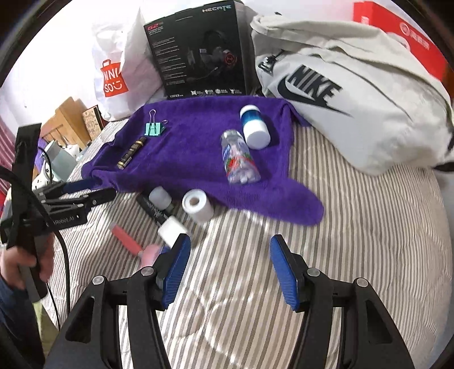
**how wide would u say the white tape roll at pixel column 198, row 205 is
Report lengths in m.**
0.028 m

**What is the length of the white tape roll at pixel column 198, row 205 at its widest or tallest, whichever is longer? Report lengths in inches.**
1.6 in

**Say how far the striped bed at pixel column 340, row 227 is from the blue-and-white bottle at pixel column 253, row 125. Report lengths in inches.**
7.0 in

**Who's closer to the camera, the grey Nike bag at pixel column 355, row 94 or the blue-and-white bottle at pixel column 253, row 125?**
The grey Nike bag

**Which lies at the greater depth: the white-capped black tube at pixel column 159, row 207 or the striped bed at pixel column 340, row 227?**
The white-capped black tube

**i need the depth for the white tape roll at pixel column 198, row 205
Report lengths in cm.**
18.5 cm

